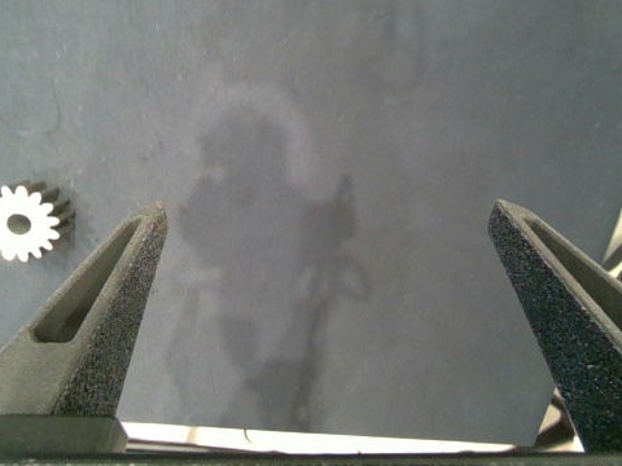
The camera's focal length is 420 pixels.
[request] quick q: the point at [223, 214] under 50 centimetres from the cam? Answer yes or no.
[reply] yes
[request] How much distance separates the camera from the point at [115, 372]? [cm]
[reply] 8.9 centimetres
[request] Please determine how far apart the point at [115, 372] and the point at [112, 212] are. [cm]
[reply] 24.2 centimetres
[request] So how far away from us is the point at [112, 212] in this picture? [cm]
[reply] 30.2 centimetres
[request] From where this photo was taken, how far away is the point at [434, 227]? [cm]
[reply] 34.9 centimetres
[request] Say which is nearer to the lens: the point at [384, 82] or the point at [390, 364].
[reply] the point at [384, 82]
[request] So how far away from us is the point at [578, 277] in this picture? [cm]
[reply] 9.9 centimetres
